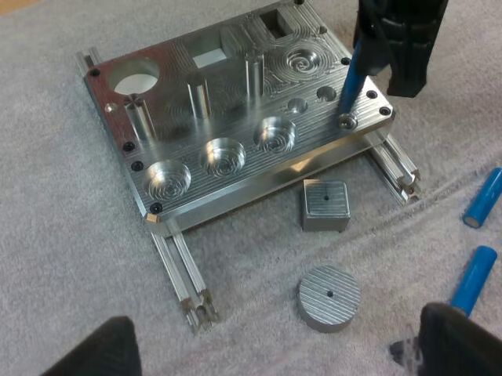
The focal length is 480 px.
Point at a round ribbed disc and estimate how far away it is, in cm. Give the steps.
Position in the image: (330, 293)
Opposite edges: (313, 328), (340, 271)
Size in the image = √((340 - 313)² + (328 - 271)²) = 63 px
True size ≈ 5.1 cm
Depth = focal length × true size / size in the image = 480 × 5.1 / 63 = 38.9 cm
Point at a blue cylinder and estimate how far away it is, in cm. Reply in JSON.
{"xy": [469, 289], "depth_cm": 40.0}
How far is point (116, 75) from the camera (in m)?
0.463
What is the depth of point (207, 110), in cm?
42.7
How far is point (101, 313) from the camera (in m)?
0.406
